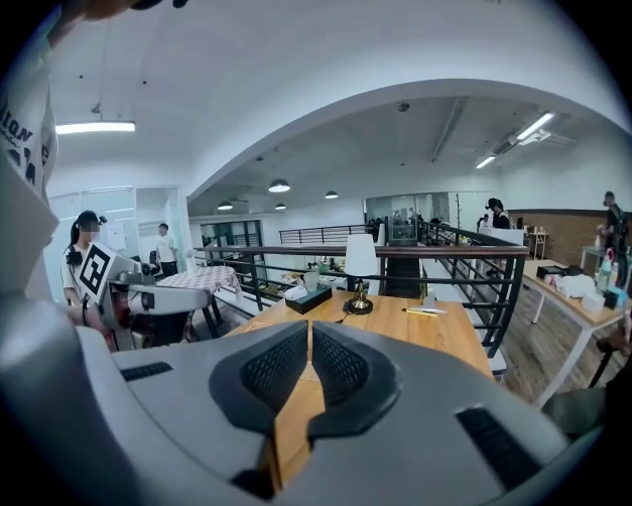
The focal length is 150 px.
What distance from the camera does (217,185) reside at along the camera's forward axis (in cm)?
473.7

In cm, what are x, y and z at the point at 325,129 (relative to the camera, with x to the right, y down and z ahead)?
(23.5, -290.3, 297.8)

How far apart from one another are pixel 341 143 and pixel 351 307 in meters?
4.424

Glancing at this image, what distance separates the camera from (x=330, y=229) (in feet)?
23.285

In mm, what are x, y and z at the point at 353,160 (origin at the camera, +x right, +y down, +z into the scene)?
(1302, -3162, 4674)

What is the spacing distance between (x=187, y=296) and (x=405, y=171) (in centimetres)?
632.9

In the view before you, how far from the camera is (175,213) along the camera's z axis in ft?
8.468

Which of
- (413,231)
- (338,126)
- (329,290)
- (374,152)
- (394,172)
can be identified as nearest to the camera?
(329,290)

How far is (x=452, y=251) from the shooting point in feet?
2.681

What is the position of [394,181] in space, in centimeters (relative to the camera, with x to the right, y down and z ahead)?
(287.6, -256.1, 489.2)

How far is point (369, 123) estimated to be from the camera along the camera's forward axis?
2.751m

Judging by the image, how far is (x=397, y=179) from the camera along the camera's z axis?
4825 millimetres

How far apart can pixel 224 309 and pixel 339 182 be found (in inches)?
225.44

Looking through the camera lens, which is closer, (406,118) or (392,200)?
(406,118)

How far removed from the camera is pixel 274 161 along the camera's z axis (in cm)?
424.3

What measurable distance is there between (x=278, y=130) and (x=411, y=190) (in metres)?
5.259

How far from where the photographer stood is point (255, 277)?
74.33 inches

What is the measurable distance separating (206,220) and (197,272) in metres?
4.074

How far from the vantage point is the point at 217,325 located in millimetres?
1764

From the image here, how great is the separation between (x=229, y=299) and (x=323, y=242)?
5.534 metres

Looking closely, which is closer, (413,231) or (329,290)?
(329,290)

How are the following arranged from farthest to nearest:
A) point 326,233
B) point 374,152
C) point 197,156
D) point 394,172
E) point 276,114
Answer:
point 326,233 > point 394,172 > point 374,152 > point 197,156 > point 276,114

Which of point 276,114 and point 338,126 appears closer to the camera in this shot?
point 276,114
